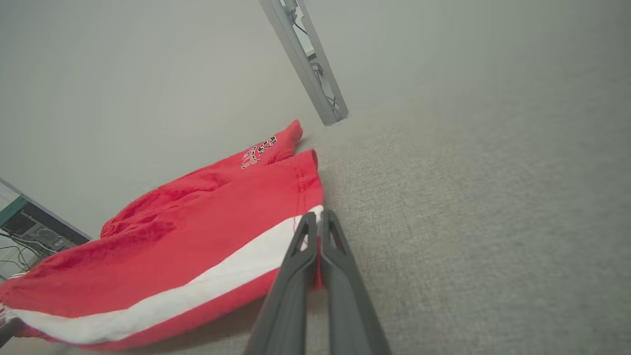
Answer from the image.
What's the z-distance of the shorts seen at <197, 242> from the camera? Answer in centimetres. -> roughly 19.6 centimetres
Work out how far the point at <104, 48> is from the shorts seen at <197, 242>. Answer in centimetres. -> roughly 60.6 centimetres
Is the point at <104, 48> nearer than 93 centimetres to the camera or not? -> yes
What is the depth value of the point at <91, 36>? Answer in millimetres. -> roughly 499 millimetres
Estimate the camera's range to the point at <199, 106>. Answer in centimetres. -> roughly 58.8 centimetres
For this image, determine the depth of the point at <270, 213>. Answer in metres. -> roughly 0.181 metres
